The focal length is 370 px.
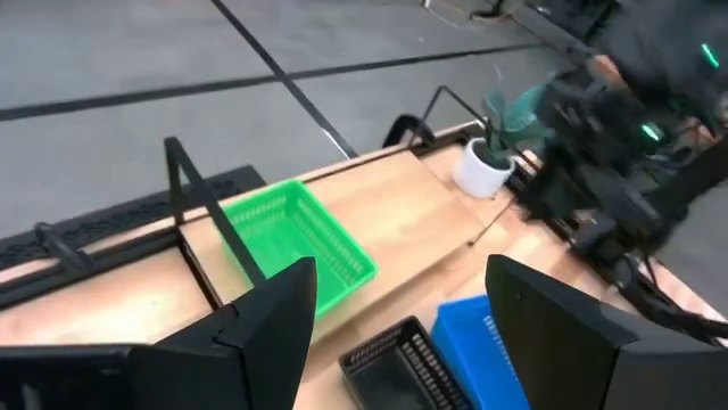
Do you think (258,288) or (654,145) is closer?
(258,288)

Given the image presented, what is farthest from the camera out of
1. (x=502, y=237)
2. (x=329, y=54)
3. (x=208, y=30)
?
(x=329, y=54)

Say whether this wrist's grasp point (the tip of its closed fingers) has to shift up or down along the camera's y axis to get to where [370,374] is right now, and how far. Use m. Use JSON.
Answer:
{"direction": "down", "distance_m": 0.178}

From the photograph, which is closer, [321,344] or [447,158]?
[321,344]

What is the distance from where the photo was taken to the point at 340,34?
9.786 feet

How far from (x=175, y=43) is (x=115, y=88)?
0.56m

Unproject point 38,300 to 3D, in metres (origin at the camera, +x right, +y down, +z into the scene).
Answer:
(-0.341, 0.094, 0.377)

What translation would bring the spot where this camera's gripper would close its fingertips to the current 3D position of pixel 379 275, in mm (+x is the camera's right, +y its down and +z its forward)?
(5, 67, 374)

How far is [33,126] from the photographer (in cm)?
148.2

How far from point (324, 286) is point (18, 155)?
1614 mm

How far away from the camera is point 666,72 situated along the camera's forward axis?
0.25 metres

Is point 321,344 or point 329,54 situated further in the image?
point 329,54

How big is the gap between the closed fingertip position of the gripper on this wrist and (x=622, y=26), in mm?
282

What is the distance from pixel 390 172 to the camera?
0.62 meters

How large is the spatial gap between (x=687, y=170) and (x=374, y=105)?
206.5cm

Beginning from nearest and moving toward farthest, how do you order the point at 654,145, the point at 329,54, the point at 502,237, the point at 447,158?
the point at 654,145 < the point at 502,237 < the point at 447,158 < the point at 329,54

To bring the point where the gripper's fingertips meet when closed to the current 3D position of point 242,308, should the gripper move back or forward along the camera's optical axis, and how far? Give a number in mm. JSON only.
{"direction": "back", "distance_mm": 37}

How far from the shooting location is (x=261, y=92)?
213.8 cm

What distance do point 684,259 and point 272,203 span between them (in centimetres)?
266.6

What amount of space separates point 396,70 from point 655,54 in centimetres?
281.9

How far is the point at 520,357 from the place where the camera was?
0.286ft

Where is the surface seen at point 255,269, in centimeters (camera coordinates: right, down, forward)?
(-8.6, 4.6, 28.1)

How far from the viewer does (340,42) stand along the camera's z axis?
2894mm

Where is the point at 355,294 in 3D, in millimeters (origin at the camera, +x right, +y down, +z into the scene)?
(-15, 105, 453)

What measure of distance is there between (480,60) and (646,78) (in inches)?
146.66

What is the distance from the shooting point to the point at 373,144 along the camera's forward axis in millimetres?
2165

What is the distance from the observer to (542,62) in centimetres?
413.2
